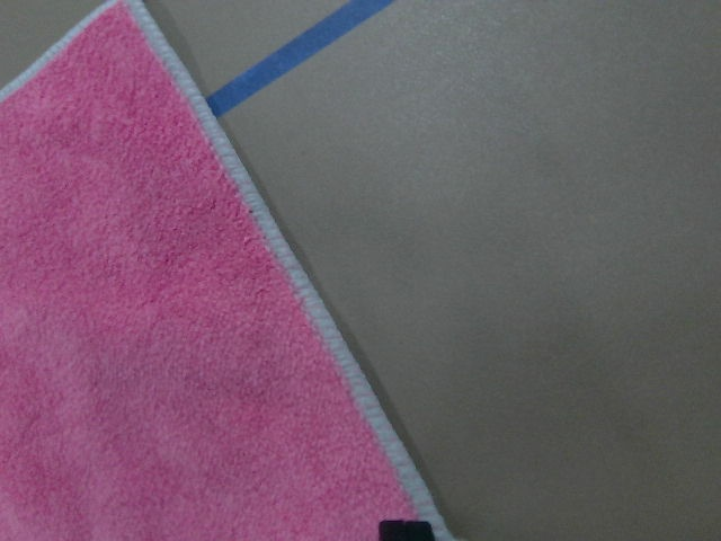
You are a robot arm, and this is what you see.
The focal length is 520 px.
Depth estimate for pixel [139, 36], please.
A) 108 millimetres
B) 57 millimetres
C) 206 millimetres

C

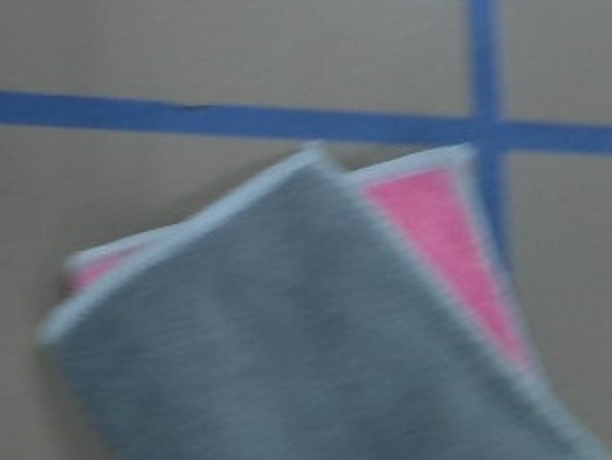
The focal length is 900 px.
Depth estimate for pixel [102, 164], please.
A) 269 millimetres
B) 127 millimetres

A

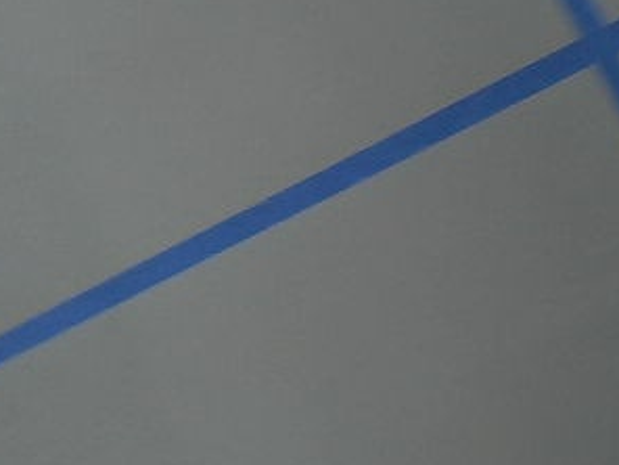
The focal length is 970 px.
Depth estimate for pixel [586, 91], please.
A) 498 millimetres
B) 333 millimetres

B

